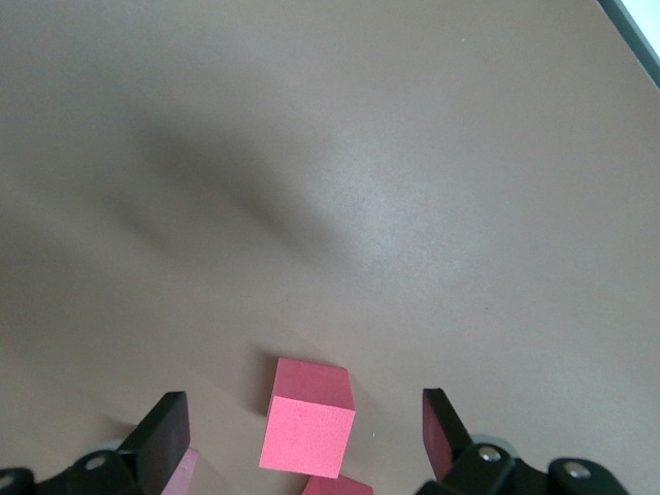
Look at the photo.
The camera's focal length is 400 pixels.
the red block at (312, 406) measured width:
0.06 metres
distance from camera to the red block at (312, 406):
0.28 metres
